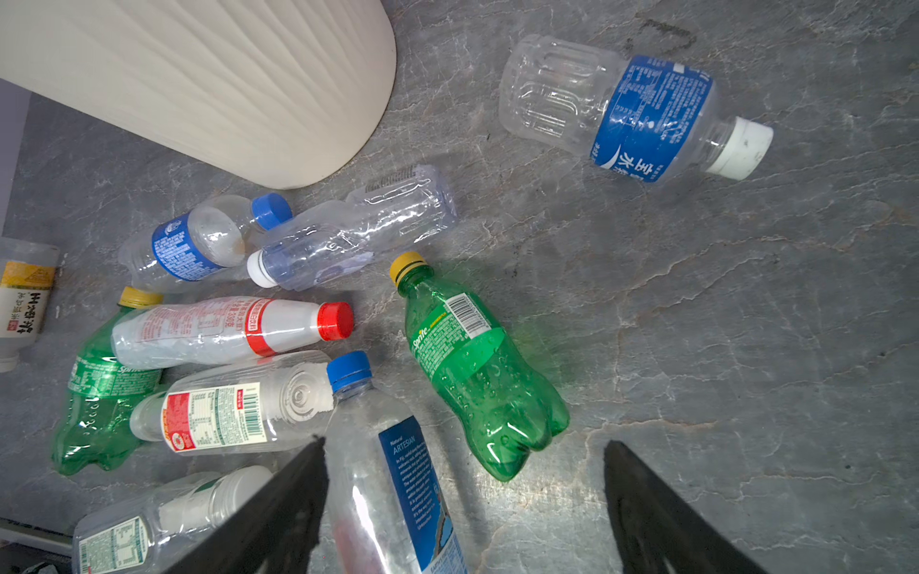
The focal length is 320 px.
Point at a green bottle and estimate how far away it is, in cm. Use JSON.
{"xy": [477, 368], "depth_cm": 19.3}
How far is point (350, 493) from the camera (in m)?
0.200
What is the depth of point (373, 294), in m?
0.290
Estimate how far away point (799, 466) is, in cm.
19.4
